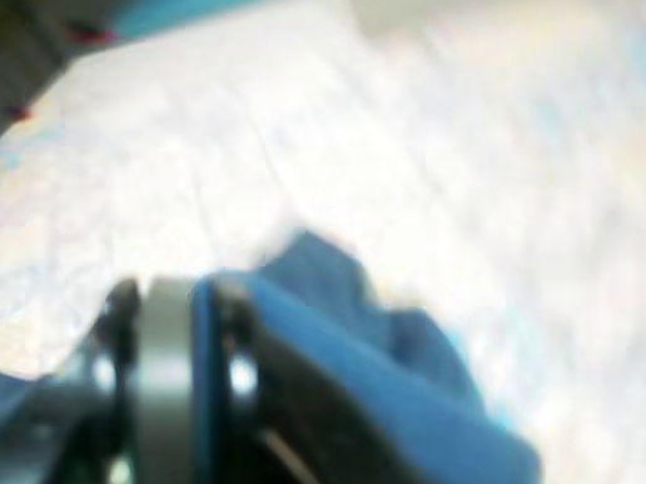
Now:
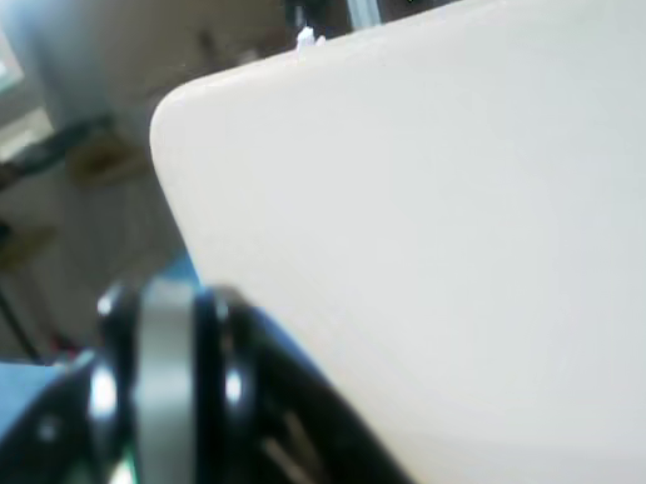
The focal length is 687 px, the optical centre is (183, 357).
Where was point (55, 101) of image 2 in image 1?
out of view
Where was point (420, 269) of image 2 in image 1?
out of view
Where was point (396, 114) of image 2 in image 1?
out of view
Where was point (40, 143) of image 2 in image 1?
out of view
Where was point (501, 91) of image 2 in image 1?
out of view
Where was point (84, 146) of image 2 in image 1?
out of view
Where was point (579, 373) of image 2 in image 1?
out of view
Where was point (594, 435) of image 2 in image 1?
out of view
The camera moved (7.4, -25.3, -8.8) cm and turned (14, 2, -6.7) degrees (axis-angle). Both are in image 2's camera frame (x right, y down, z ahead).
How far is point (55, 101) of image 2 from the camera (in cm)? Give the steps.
Same point in image 1: out of view, so can't triangulate
Depth: about 305.5 cm
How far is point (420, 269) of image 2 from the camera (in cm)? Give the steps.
Same point in image 1: out of view, so can't triangulate
Depth: about 39.9 cm
